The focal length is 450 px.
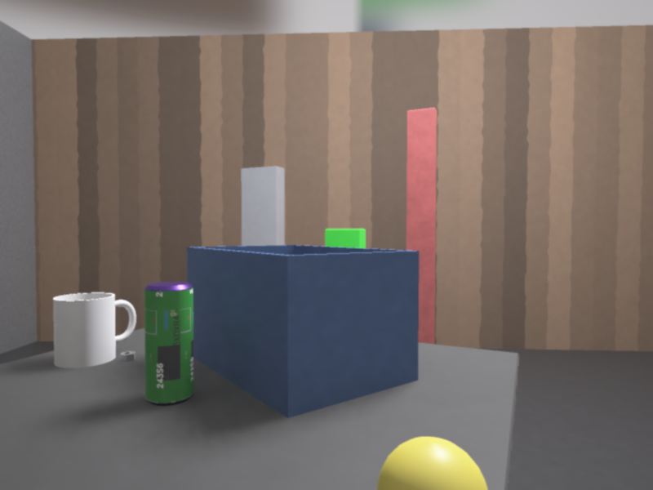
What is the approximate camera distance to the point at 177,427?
0.443 metres

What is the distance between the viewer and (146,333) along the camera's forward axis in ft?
1.636

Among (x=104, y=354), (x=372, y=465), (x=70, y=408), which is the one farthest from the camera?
(x=104, y=354)

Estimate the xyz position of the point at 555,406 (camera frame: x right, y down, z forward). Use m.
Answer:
(1.217, 0.857, 2.370)

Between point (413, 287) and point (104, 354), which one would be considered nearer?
point (413, 287)

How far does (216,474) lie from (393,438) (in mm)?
164

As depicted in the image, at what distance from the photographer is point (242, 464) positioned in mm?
374

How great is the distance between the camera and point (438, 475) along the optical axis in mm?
250

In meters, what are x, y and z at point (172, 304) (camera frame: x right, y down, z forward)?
(-0.170, 0.065, 0.492)

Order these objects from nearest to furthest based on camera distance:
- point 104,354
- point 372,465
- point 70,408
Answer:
1. point 372,465
2. point 70,408
3. point 104,354

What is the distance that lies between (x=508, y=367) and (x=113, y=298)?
595mm

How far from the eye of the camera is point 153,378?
494 millimetres

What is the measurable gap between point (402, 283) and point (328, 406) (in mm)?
174

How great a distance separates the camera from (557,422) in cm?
216.7

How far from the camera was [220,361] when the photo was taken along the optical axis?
0.603 meters

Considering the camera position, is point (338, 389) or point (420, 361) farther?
point (420, 361)

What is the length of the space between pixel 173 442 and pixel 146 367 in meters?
0.116

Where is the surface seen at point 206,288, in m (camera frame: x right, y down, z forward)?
(-0.173, 0.063, 0.640)

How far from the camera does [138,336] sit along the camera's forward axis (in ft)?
2.696

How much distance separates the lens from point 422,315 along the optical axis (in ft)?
6.498

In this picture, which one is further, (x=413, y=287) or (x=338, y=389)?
(x=413, y=287)

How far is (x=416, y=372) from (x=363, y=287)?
0.496 ft

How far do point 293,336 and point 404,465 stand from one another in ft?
0.735
